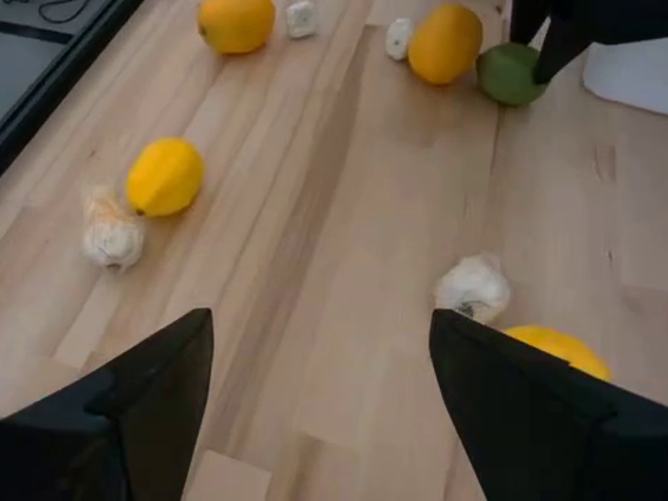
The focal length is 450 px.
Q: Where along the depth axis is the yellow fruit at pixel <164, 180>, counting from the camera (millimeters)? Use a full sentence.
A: The z-distance from the camera to the yellow fruit at pixel <164, 180> is 315 millimeters.
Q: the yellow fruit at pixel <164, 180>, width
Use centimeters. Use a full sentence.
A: To fit around the yellow fruit at pixel <164, 180>, the fingers should spread 5.2 centimeters.
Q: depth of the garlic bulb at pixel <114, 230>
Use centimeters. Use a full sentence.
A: The estimated depth of the garlic bulb at pixel <114, 230> from the camera is 30.5 centimeters.
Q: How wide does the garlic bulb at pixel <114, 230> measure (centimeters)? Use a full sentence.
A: The breadth of the garlic bulb at pixel <114, 230> is about 3.8 centimeters.
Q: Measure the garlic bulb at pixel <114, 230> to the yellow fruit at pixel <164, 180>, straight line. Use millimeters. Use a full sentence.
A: The distance of the garlic bulb at pixel <114, 230> from the yellow fruit at pixel <164, 180> is about 48 millimeters.
